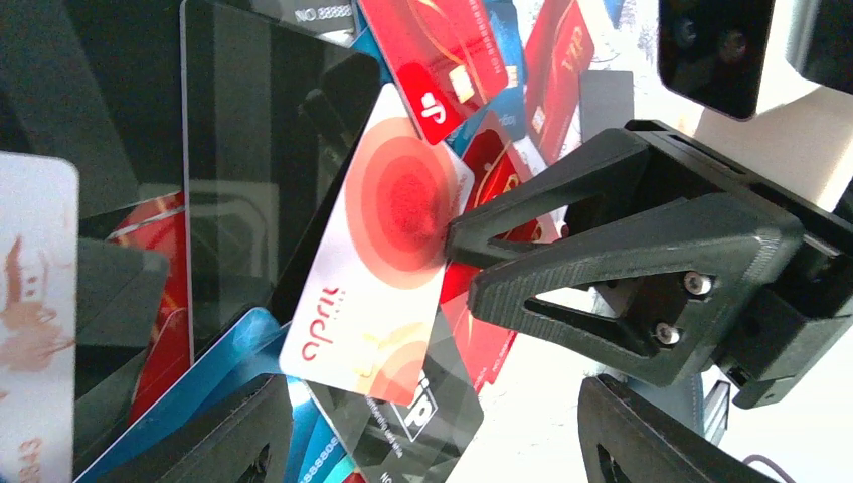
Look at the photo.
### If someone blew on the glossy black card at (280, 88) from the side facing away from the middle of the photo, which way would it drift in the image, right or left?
Right.

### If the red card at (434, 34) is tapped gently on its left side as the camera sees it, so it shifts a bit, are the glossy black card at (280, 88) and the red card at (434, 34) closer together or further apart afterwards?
Further apart.

